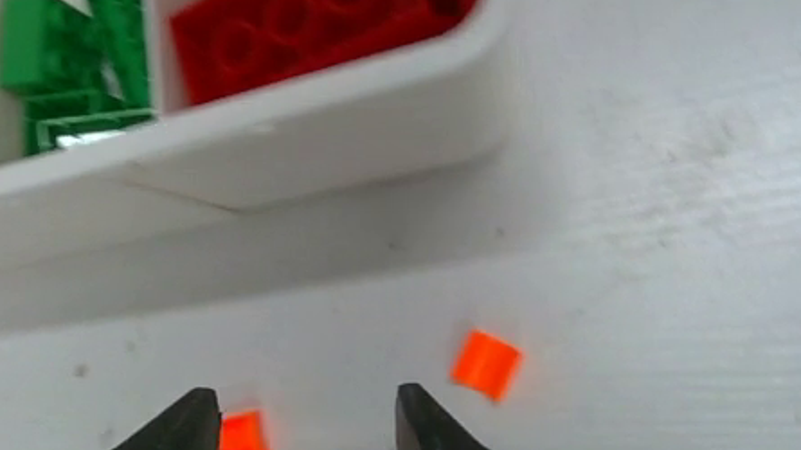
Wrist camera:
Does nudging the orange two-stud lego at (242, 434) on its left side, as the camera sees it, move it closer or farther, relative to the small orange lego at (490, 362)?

closer

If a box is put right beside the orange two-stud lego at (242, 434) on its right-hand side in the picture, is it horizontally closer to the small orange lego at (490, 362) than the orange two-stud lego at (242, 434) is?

yes

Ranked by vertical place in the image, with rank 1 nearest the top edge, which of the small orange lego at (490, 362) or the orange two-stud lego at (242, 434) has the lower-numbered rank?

the small orange lego

